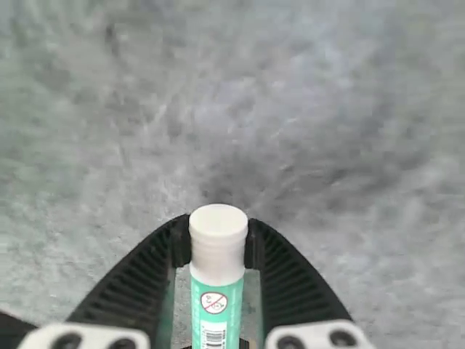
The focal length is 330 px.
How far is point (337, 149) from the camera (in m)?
0.12
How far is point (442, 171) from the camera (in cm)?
12.6
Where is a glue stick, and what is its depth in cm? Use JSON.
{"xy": [219, 225], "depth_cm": 11.2}
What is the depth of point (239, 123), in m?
0.12
